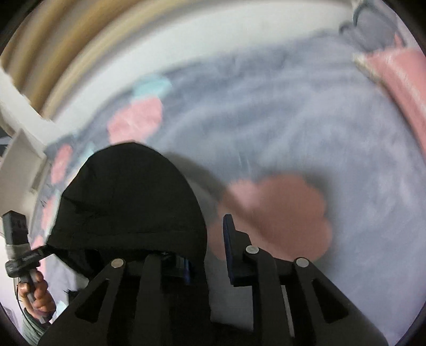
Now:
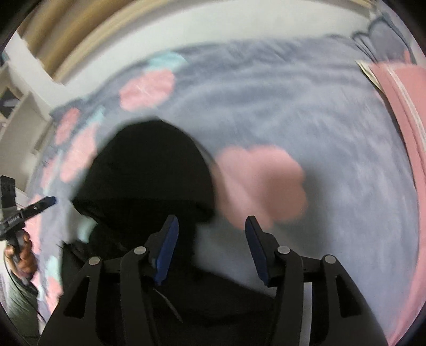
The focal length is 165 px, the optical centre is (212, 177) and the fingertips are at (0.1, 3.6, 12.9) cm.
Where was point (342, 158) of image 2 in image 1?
[360, 172]
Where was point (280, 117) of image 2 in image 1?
[285, 136]
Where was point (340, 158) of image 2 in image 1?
[358, 173]
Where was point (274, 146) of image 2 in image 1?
[285, 173]
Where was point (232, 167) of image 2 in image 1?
[239, 204]
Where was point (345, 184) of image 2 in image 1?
[370, 202]
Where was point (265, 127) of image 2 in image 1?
[270, 150]
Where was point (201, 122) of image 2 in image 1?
[198, 154]
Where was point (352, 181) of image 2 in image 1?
[375, 197]
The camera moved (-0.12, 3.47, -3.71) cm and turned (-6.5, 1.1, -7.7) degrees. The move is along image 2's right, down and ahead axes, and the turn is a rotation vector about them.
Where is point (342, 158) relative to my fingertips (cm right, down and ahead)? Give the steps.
Same point in image 1: (360, 172)
Lens distortion: too large to triangulate
Depth ≈ 20.9 cm
Right of the camera ≈ 21.6 cm
Down from the camera ≈ -3.2 cm
From the fingertips = (right, down, depth) − fingertips = (21.6, -3.2, 20.9) − (0.1, 3.6, 12.9) = (21.5, -6.8, 8.0) cm
If I closed now, would that point be between the fingertips? no
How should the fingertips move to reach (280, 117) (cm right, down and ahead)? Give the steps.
Same point in image 1: (285, 136)
Lens distortion: too large to triangulate
Depth ≈ 27.0 cm
Right of the camera ≈ 12.6 cm
Down from the camera ≈ -11.0 cm
From the fingertips = (right, down, depth) − fingertips = (12.6, -11.0, 27.0) − (0.1, 3.6, 12.9) = (12.5, -14.6, 14.1) cm
If I closed now, would that point be between the fingertips? no
